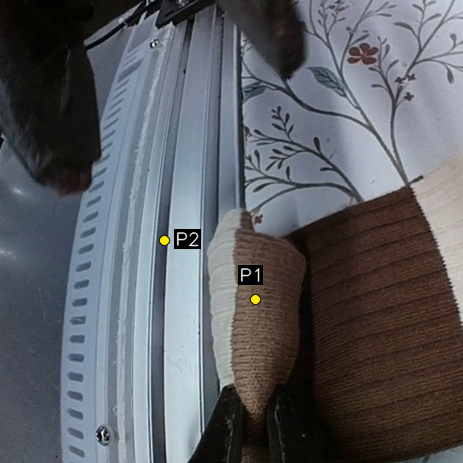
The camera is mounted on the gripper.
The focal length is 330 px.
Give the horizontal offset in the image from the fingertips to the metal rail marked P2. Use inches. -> That's 1.7 inches to the left.
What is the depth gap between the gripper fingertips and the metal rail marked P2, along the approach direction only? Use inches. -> Approx. 3.0 inches.
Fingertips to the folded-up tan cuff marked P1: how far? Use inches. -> Approximately 1.3 inches.
